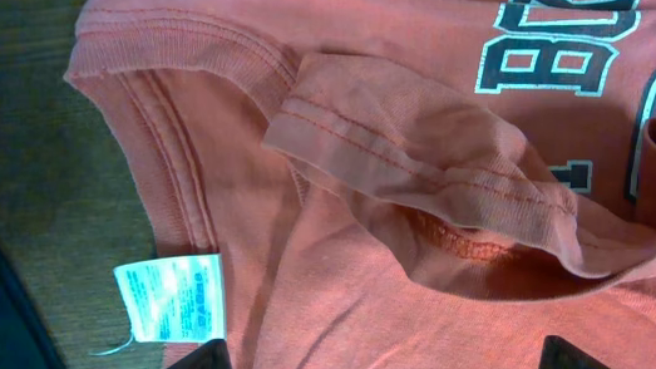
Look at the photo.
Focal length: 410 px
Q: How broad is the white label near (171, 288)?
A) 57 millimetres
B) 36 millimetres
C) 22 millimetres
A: B) 36 millimetres
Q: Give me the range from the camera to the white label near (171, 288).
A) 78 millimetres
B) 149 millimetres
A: B) 149 millimetres
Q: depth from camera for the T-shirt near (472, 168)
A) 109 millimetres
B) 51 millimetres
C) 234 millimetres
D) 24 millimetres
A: A) 109 millimetres
